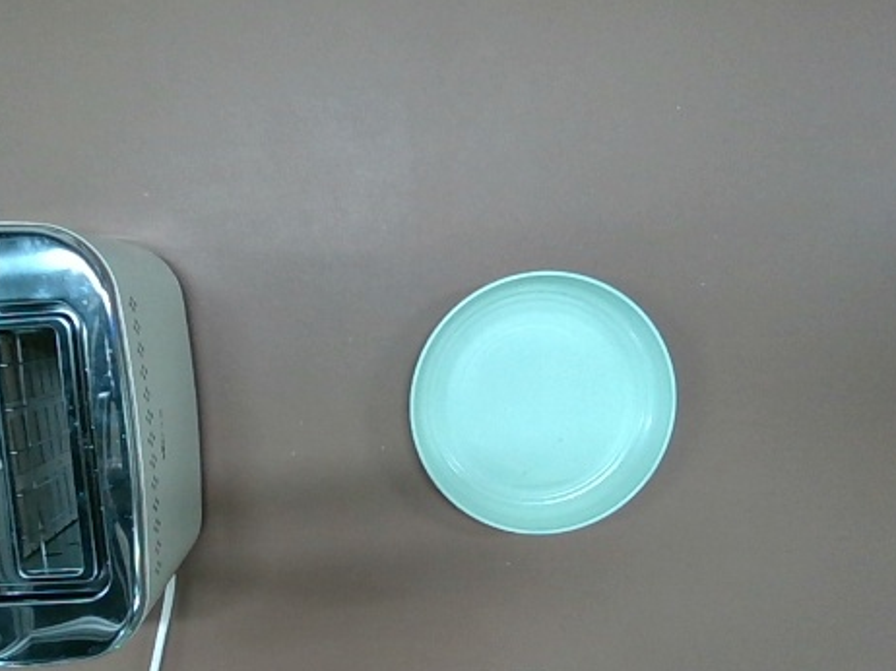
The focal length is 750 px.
Prompt: If the camera were level and pointing due north, would the toaster located at column 64, row 326 be toward the east or west?
1. west
2. east
Response: 1

Prompt: To look directly at the toaster located at column 64, row 326, should a person sharing the camera's viewpoint turn left or right?
1. right
2. left
Response: 2

